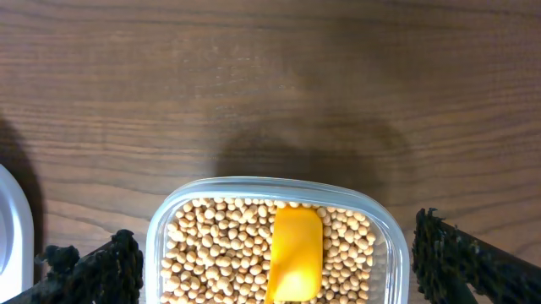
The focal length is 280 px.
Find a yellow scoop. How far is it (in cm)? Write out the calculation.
Position in the image: (293, 285)
Edges: (271, 254), (321, 259)
Size in pixels = √((321 − 271)² + (259 − 254)²) = 50 px
True size ≈ 3.1 cm
Depth = focal length × true size ÷ size in pixels = 280 × 3.1 ÷ 50 = 17.4 cm
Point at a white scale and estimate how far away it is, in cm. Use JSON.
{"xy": [15, 215], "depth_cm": 23.9}
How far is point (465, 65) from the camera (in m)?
0.21
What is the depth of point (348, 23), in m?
0.22
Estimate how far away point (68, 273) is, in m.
0.07
